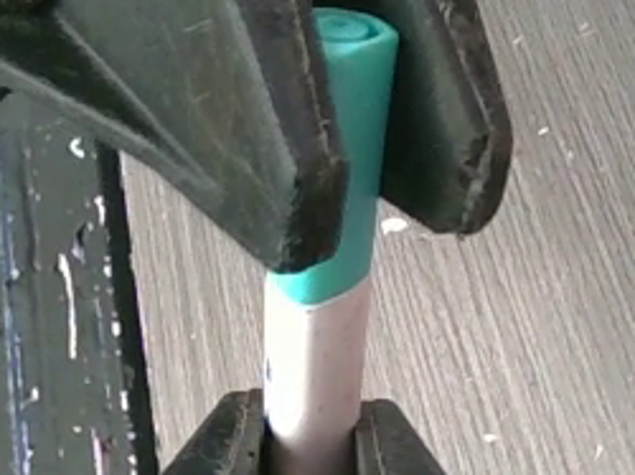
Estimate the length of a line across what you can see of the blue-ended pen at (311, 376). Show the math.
Physical size ≈ 1.2 cm
Endpoints: (265, 372), (362, 381)
Size in the image = √((362 − 265)² + (381 − 372)²) = 97 px
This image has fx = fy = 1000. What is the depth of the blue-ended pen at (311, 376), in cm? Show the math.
Depth = focal length × physical size / size in the image = 1000 × 1.2 / 97 = 12.4 cm
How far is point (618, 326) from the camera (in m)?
0.276
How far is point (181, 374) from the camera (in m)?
0.370
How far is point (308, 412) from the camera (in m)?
0.124
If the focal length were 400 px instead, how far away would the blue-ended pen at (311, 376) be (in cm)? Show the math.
Depth = focal length × physical size / size in the image = 400 × 1.2 / 97 = 4.9 cm
